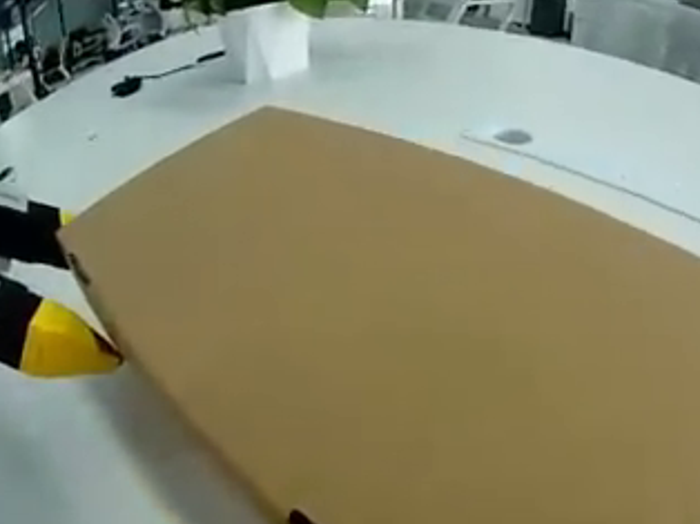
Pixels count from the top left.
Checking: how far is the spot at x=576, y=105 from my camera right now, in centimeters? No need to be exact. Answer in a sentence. The spot at x=576, y=105 sits 53 centimeters from the camera.
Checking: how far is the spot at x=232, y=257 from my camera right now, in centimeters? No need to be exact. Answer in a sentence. The spot at x=232, y=257 sits 17 centimeters from the camera.
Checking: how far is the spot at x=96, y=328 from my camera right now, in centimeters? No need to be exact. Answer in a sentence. The spot at x=96, y=328 sits 30 centimeters from the camera.
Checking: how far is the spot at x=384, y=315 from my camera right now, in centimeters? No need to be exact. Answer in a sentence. The spot at x=384, y=315 sits 14 centimeters from the camera.
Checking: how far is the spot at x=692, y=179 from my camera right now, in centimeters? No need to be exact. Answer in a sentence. The spot at x=692, y=179 sits 38 centimeters from the camera.
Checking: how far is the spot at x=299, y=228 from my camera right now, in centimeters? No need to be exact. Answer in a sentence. The spot at x=299, y=228 sits 18 centimeters from the camera.
